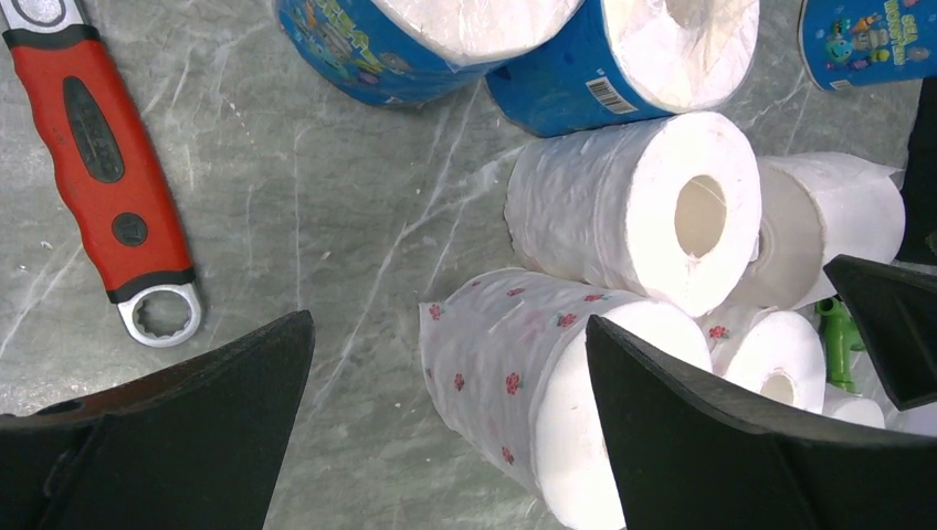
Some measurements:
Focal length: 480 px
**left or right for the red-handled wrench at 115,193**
left

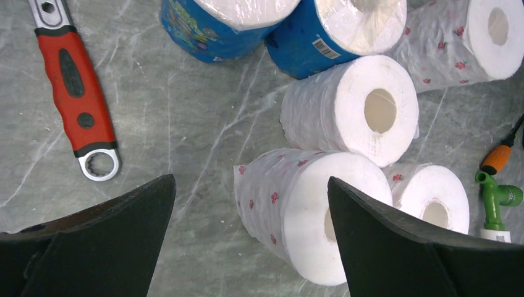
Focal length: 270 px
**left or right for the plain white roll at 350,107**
right

